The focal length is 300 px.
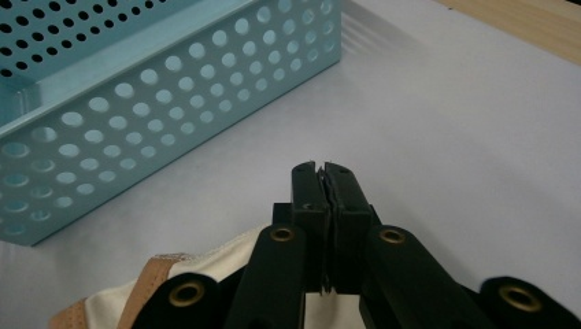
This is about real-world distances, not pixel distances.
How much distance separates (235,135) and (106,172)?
0.088 m

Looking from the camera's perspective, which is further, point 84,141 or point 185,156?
point 185,156

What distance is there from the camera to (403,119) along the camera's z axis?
0.664 feet

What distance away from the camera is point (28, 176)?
0.162m

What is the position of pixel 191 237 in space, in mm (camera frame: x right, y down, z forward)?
(-61, 45, 184)

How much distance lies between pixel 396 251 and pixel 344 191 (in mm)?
23

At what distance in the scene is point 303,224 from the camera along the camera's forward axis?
0.077 m

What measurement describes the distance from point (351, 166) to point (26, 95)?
0.323 m

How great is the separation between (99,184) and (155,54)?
9.8cm

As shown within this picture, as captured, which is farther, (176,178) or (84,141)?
(176,178)

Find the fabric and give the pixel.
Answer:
(213, 274)

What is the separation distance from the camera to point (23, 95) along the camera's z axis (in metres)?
0.291

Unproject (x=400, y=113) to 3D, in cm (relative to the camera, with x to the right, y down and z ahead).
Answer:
(7.7, -3.6, 20.6)

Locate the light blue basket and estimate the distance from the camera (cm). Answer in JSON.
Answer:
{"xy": [139, 103], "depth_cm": 16.9}

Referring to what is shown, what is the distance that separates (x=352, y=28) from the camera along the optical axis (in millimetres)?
266

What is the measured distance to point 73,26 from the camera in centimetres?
28.7

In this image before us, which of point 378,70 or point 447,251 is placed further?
point 378,70

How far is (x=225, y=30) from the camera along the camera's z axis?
16.8 cm

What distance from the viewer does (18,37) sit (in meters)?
0.271
